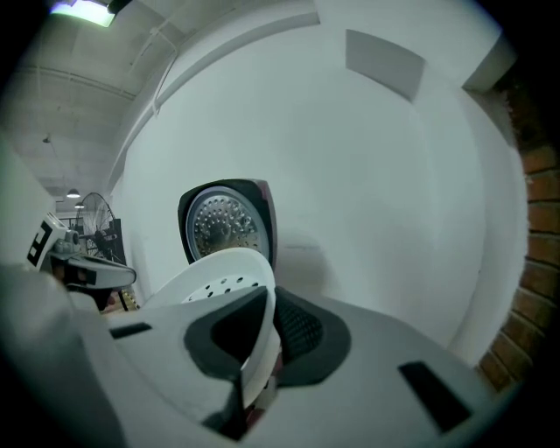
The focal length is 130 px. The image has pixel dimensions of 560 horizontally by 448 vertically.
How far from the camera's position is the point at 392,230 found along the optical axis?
25.6 centimetres

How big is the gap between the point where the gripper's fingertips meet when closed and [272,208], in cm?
13.9

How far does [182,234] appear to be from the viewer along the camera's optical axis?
0.998 feet

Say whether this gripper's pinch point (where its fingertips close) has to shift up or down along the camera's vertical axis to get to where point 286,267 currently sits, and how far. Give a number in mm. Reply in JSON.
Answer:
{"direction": "down", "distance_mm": 68}

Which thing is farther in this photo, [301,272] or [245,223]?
[301,272]

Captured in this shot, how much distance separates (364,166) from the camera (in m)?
0.272

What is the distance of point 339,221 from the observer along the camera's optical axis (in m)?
0.305

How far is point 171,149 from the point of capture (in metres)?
0.546

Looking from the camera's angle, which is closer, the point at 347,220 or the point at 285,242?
the point at 347,220

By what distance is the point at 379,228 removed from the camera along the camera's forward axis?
0.269m

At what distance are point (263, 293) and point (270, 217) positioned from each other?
0.130 metres

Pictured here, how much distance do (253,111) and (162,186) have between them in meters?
0.607

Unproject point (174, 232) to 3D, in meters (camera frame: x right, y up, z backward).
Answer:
(-0.484, -0.039, -0.551)

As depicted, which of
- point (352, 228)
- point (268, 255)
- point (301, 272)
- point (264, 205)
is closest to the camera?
point (264, 205)

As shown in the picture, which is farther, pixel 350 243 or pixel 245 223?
pixel 350 243

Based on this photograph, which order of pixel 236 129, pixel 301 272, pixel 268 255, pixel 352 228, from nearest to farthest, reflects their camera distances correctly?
pixel 268 255
pixel 352 228
pixel 301 272
pixel 236 129

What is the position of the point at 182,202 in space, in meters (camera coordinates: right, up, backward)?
(-0.224, 0.053, -0.282)

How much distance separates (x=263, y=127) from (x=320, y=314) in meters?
0.466

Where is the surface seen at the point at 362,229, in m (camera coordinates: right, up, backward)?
(0.213, -0.013, -0.285)

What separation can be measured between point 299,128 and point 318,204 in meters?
0.225

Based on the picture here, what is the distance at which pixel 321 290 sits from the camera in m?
0.327

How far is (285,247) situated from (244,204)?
180mm

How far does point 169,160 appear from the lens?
1.806 ft

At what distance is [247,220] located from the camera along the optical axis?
244 millimetres

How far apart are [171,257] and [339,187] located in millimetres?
806

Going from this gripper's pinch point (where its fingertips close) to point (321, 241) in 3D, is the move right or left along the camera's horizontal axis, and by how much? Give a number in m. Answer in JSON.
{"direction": "right", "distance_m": 0.127}

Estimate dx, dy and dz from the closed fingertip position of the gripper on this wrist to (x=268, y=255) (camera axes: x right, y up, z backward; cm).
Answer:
(-0.4, -0.2, -12.5)
